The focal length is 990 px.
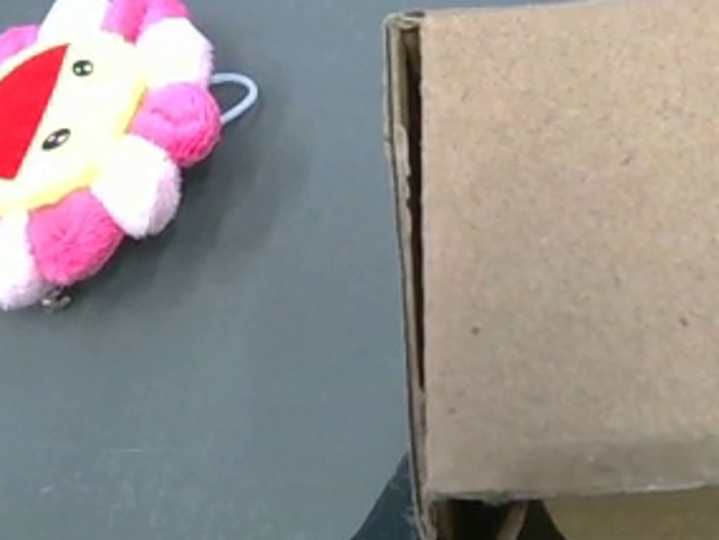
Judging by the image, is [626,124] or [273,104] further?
[273,104]

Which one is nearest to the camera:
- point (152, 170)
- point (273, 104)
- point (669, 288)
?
point (669, 288)

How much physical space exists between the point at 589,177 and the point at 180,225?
0.414ft

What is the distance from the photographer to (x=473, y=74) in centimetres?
8.5

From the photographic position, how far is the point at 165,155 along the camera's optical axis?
0.172m

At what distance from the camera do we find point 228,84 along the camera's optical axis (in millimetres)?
205

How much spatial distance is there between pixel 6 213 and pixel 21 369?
29 mm

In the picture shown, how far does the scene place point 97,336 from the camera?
187 mm

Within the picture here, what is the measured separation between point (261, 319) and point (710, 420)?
12.2cm

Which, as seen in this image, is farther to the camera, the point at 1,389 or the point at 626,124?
the point at 1,389

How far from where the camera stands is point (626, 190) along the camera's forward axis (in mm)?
78

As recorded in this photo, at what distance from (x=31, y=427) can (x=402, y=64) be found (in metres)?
0.121

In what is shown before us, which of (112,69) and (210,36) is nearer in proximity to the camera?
(112,69)

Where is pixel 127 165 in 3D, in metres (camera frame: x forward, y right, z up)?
(0.173, -0.039, 0.017)

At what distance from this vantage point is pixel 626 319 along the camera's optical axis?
7.3cm

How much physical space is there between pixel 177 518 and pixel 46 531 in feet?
0.076

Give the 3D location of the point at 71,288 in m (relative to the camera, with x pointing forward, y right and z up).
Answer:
(0.192, -0.054, -0.004)

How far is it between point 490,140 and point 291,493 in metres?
0.101

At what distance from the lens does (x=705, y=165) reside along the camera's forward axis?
77mm

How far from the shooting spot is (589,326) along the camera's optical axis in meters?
0.074

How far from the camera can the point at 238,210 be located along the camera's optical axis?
0.193m

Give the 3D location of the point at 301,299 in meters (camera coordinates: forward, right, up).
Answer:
(0.183, -0.010, -0.006)

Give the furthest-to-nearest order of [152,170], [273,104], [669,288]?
[273,104], [152,170], [669,288]
